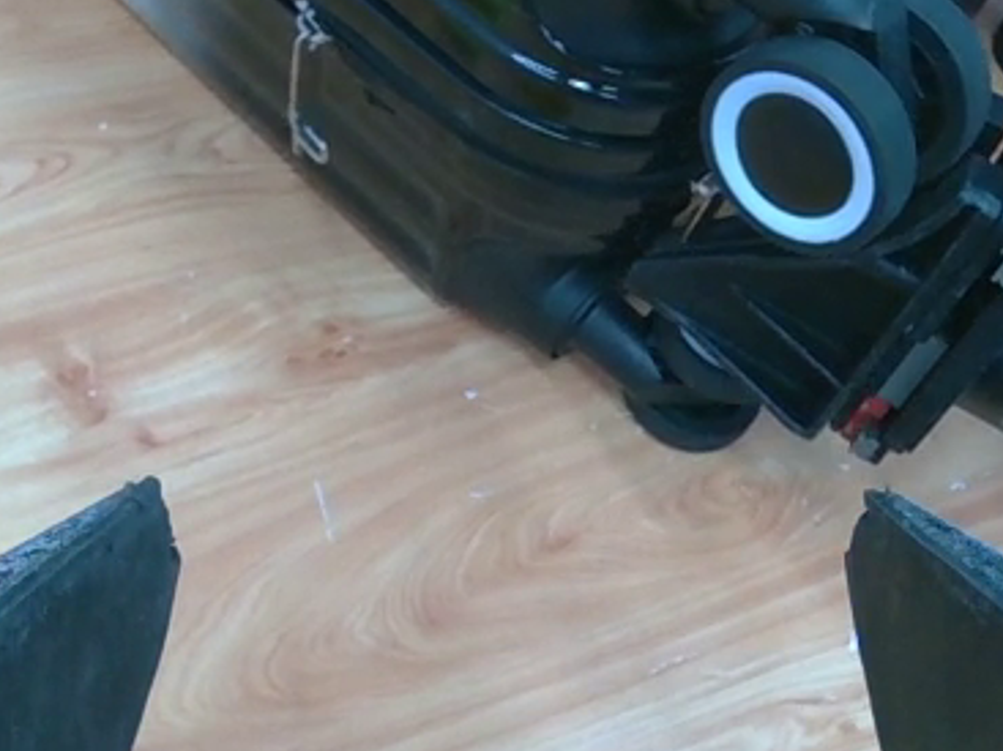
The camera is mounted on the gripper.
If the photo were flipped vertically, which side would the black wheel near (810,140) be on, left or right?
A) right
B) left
A
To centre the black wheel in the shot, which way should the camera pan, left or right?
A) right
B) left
A
